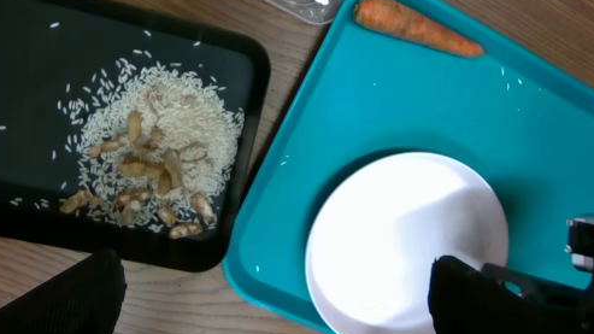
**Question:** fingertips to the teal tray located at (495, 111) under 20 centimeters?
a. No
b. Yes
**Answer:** a. No

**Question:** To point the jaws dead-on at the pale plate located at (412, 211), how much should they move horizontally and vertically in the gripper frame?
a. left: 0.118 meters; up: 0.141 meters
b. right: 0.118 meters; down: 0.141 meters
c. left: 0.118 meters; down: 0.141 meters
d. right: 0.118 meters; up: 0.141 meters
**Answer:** b. right: 0.118 meters; down: 0.141 meters

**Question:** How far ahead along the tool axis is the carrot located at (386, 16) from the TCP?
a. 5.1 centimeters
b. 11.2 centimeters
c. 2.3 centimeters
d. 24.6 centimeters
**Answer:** d. 24.6 centimeters

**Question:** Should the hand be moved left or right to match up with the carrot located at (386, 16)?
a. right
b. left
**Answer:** a. right

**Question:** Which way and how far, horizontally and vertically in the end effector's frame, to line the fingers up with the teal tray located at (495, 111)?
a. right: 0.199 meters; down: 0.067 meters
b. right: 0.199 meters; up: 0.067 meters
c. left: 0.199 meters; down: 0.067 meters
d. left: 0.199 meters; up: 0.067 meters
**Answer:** a. right: 0.199 meters; down: 0.067 meters

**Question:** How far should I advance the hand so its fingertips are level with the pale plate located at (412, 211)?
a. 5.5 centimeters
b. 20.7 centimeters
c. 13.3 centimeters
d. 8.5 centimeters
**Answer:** b. 20.7 centimeters

